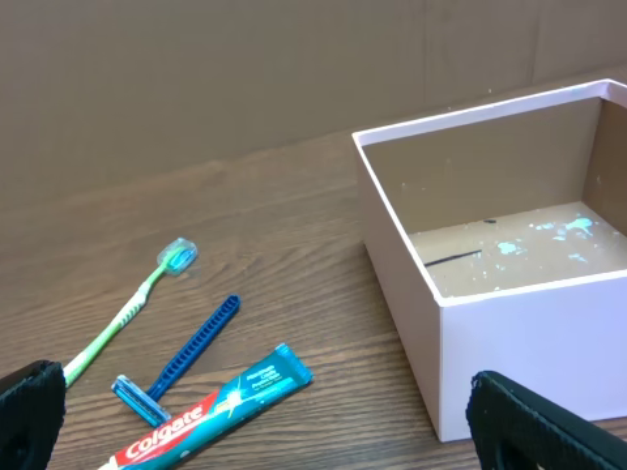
finger-to-box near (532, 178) gap ... 0.338 meters.
